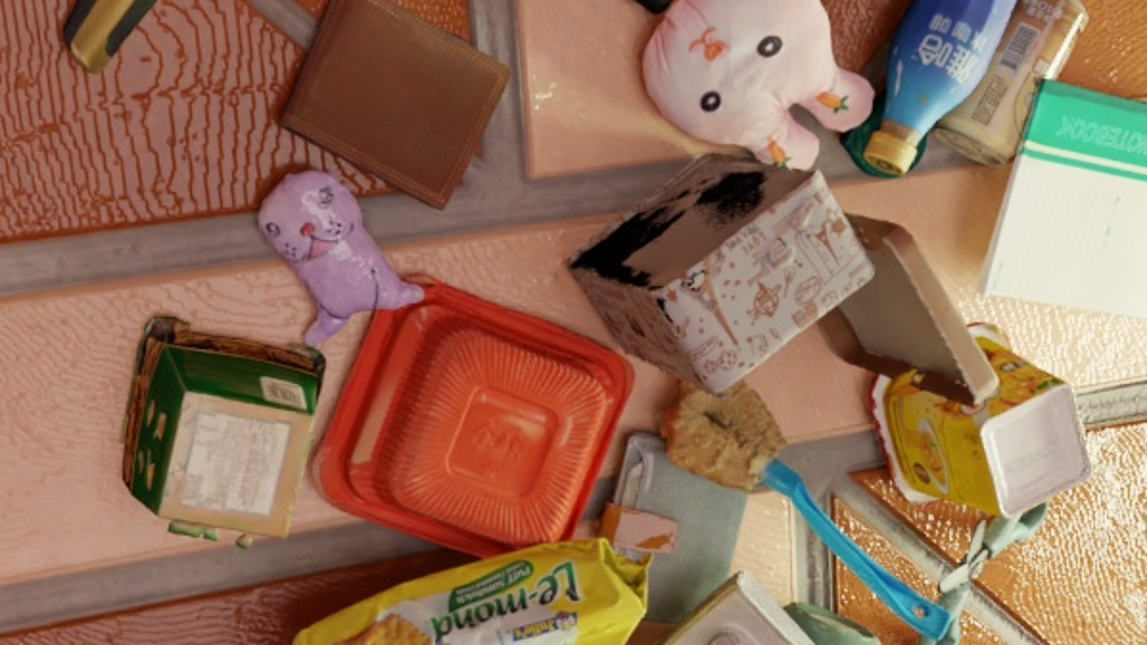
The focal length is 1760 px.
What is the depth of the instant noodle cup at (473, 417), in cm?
113.0
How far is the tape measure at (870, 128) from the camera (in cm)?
119.6
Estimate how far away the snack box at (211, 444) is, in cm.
106.1
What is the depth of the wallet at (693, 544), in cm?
121.2
